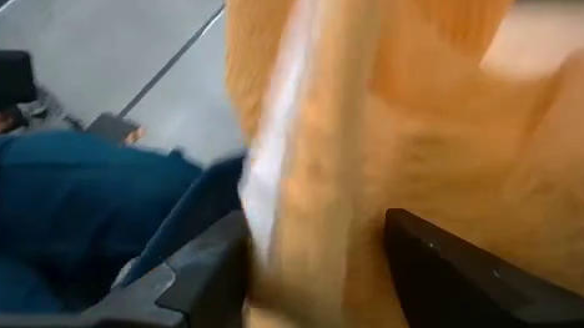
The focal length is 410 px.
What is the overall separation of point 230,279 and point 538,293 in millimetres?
54

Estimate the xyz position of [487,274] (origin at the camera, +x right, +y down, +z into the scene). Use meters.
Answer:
(0.033, 0.019, 0.070)

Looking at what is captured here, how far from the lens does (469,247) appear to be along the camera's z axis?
82 mm

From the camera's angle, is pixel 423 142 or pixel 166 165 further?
pixel 166 165

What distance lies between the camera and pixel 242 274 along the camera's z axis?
0.093 metres

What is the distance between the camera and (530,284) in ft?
0.218

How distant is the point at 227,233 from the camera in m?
0.086

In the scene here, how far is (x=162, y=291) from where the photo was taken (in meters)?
0.061

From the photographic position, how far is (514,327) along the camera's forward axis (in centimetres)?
5.9

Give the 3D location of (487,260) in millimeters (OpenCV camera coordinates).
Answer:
(36, 18, 76)

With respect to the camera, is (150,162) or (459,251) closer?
(459,251)

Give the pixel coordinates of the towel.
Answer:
(382, 126)

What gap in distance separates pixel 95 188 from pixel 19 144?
0.156m

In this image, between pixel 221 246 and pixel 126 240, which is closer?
pixel 221 246

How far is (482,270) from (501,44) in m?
0.287

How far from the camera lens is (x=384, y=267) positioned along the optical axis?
0.364 ft

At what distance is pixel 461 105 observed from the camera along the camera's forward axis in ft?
0.436

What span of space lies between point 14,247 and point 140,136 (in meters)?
1.085
